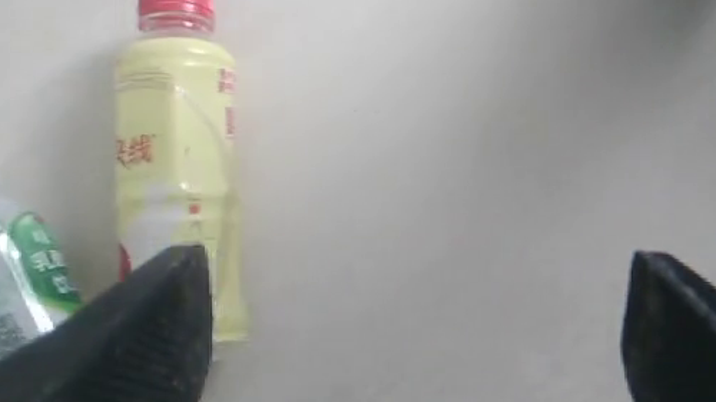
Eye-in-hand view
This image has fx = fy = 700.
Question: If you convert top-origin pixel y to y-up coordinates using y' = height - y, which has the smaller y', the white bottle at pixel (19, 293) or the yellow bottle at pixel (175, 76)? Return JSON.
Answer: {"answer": "the white bottle"}

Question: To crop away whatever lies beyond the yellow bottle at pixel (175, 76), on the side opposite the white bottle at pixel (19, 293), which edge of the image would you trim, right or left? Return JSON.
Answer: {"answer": "right"}

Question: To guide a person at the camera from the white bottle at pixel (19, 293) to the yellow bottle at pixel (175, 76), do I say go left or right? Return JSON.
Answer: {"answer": "right"}

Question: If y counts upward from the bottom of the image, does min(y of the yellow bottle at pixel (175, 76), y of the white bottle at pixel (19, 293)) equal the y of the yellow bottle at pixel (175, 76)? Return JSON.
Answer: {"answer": "no"}

